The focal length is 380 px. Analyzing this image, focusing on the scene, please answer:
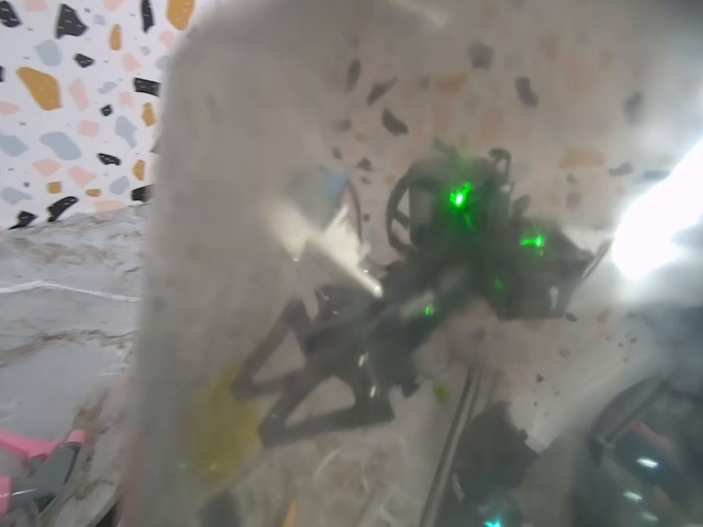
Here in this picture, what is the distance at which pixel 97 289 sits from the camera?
0.598 m

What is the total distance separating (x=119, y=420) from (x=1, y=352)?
0.150 m

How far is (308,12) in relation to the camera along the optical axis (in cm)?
62.2

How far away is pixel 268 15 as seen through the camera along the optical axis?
2.060 feet

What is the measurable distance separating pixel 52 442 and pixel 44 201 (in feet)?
1.392

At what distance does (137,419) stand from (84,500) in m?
0.077

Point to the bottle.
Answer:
(453, 121)

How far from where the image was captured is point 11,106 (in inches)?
23.61

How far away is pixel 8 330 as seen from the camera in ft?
1.644

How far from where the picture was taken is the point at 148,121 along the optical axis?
784 millimetres

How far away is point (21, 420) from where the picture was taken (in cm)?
42.3

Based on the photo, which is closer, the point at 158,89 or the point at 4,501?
the point at 4,501

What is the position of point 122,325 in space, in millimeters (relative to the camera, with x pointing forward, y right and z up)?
(562, -309, -83)

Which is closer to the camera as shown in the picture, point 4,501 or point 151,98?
point 4,501

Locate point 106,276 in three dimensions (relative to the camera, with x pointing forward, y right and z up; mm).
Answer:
(622, -360, -22)

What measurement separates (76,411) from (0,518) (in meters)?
0.108

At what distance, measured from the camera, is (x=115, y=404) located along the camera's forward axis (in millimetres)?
468
